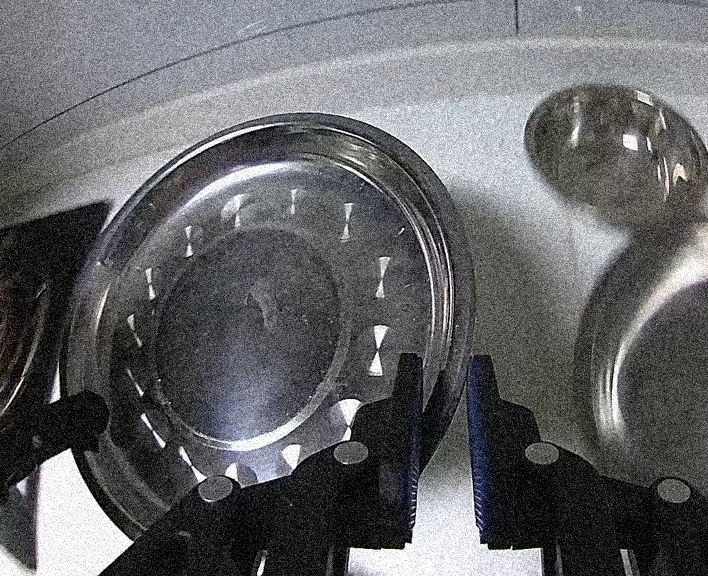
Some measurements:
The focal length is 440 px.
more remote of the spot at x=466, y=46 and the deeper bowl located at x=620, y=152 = The spot at x=466, y=46
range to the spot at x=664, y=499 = 5.7 cm
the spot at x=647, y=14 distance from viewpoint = 24.1 cm
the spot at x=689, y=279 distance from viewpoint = 18.4 cm
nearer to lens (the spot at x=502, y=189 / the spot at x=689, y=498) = The spot at x=689, y=498
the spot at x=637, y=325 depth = 19.5 cm
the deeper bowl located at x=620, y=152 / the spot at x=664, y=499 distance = 27.1 cm
